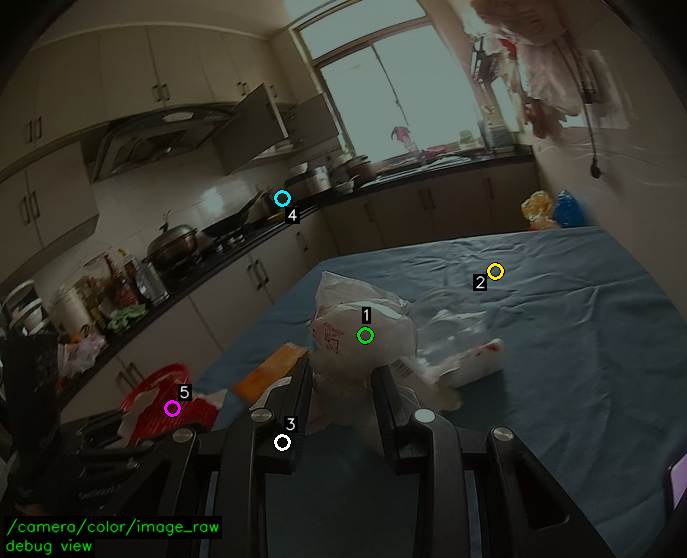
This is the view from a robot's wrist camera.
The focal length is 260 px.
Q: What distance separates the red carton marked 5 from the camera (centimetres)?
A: 17.8
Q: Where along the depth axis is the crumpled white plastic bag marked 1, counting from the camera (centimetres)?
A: 10.4
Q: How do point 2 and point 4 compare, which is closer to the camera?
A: point 2
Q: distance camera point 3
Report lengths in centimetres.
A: 6.8
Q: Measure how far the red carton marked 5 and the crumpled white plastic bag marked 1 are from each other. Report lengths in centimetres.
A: 18.8
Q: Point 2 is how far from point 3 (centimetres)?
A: 39.9
